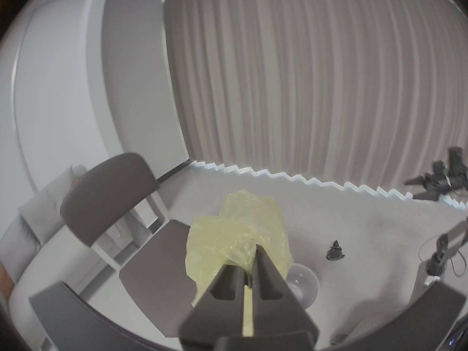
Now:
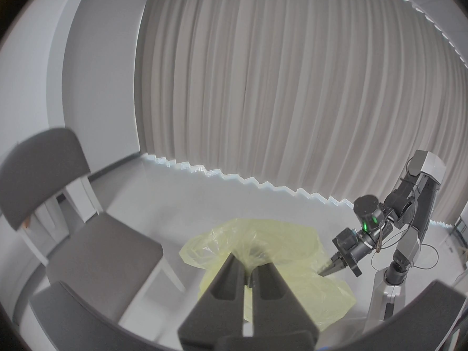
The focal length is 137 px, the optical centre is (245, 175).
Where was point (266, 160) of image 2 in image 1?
[311, 156]
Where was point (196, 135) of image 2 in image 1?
[241, 139]
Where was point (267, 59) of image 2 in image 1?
[297, 56]
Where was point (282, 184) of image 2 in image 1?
[329, 179]
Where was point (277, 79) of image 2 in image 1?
[311, 74]
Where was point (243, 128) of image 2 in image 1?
[285, 127]
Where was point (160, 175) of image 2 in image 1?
[211, 179]
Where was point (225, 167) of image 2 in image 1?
[272, 166]
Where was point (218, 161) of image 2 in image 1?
[264, 162]
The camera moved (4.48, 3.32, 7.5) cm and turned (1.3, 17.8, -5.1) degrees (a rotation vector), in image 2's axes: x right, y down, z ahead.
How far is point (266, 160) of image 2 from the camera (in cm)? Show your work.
Same point in image 1: (311, 156)
Lens distortion: too large to triangulate
Depth ≈ 138.4 cm
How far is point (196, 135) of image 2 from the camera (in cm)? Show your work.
Same point in image 1: (241, 139)
Lens distortion: small
Corrected for the turn = (241, 139) rotated by (-1.3, -17.8, 5.1) degrees = (200, 138)
Disparity in x = 200 − 196 = 4 px, too small to triangulate
Depth ≈ 149.3 cm
